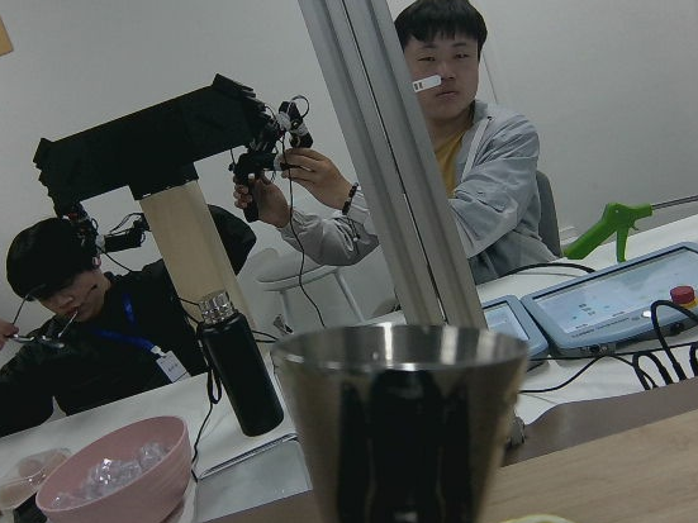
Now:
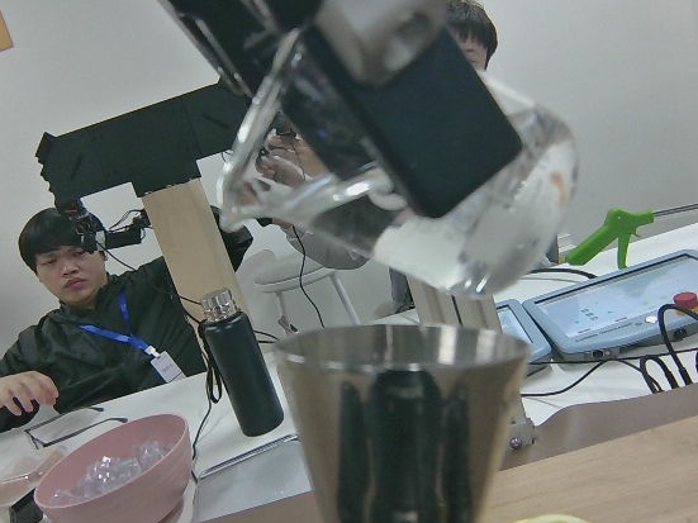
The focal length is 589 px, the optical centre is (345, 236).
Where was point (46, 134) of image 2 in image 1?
[43, 140]
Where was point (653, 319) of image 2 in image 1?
[649, 314]
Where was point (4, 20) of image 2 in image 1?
[4, 25]
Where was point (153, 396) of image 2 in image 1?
[156, 398]
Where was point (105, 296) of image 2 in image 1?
[109, 299]
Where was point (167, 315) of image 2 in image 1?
[171, 315]
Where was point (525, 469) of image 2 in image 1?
[513, 468]
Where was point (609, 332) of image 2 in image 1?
[606, 327]
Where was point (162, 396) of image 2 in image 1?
[164, 398]
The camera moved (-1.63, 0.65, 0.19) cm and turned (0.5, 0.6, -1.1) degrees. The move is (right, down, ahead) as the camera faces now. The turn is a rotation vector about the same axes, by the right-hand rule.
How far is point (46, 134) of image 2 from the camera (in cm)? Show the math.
Same point in image 1: (43, 140)
Lens distortion: small
Corrected for the turn = (43, 140) rotated by (-0.5, -0.6, 1.1) degrees = (37, 139)
Parallax in x = 37 - 46 = -9 px, too small to triangulate
Depth by eye ≈ 108.7 cm
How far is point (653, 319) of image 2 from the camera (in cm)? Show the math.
Same point in image 1: (649, 314)
Lens distortion: small
Corrected for the turn = (649, 314) rotated by (-0.5, -0.6, 1.1) degrees = (640, 325)
Parallax in x = 640 - 653 = -13 px
Pixels from centre = 640 - 345 = 295 px
Depth = (focal length · move right - pixels from centre · move ahead) / parallax = (589 · (-1.63) - 295 · 0.19) / (-13) = (-960.07 - 56.05) / (-13) = -1016.12 / (-13) = 78.2 cm
